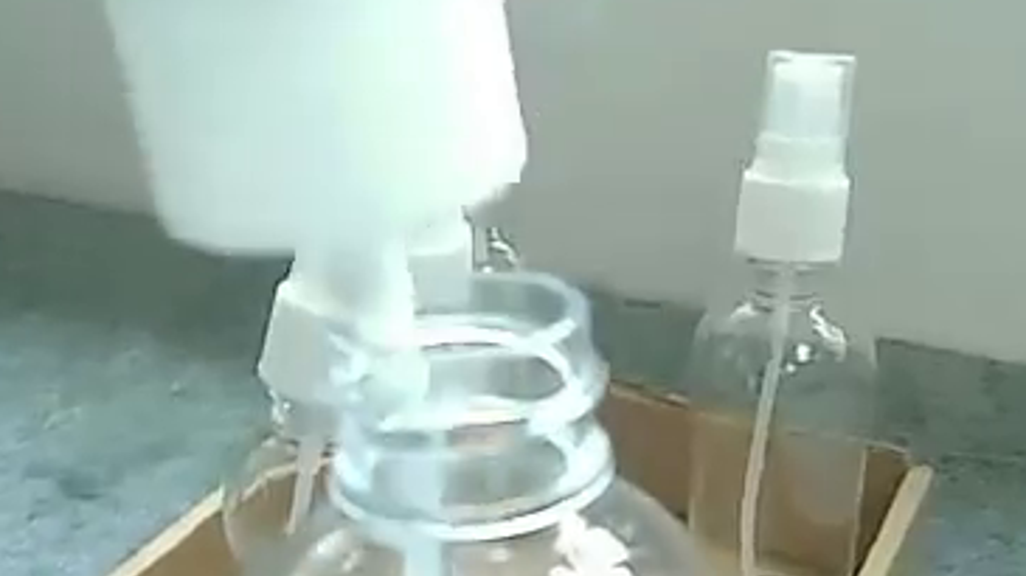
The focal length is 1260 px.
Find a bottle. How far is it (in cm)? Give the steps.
Location: (780, 375)
Opposite edges: (690, 375), (875, 375)
Size in the image = 875 - 690 = 185 px
Actual size ≈ 4.1 cm
Depth = focal length × actual size / size in the image = 1260 × 4.1 / 185 = 27.9 cm
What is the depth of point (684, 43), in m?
0.43
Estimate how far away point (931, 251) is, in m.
0.43
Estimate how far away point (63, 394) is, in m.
0.43
